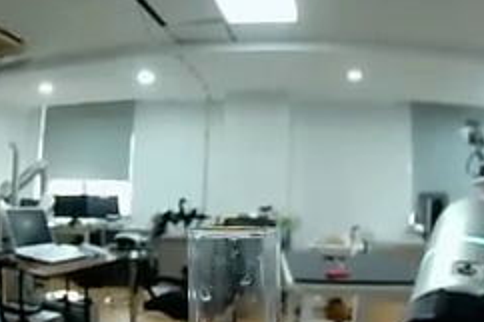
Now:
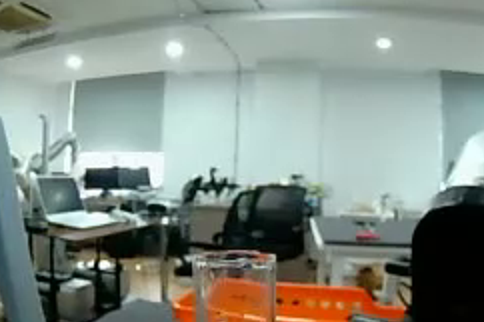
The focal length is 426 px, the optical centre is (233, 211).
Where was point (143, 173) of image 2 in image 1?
[112, 201]
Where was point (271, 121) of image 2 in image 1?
[240, 151]
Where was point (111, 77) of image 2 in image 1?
[81, 103]
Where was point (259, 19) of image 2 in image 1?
[230, 50]
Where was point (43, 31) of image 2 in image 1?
[15, 56]
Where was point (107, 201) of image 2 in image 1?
[75, 229]
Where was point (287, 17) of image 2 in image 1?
[258, 48]
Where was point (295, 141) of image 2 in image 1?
[264, 171]
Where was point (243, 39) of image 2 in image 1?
[214, 69]
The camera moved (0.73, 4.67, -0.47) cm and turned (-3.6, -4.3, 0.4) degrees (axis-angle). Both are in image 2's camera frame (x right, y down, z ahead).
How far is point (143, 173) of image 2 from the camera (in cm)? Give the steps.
In image 1: (112, 201)
Lens distortion: small
Corrected for the turn = (112, 201) rotated by (3.6, 4.3, -0.4) degrees = (145, 175)
Parallax in x = 145 - 143 = 2 px, too small to triangulate
Depth ≈ 561.6 cm
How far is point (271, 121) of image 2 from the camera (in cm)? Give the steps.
In image 1: (240, 151)
Lens distortion: small
Corrected for the turn = (240, 151) rotated by (3.6, 4.3, -0.4) degrees = (272, 123)
Parallax in y = 123 - 121 = 2 px, too small to triangulate
Depth ≈ 525.6 cm
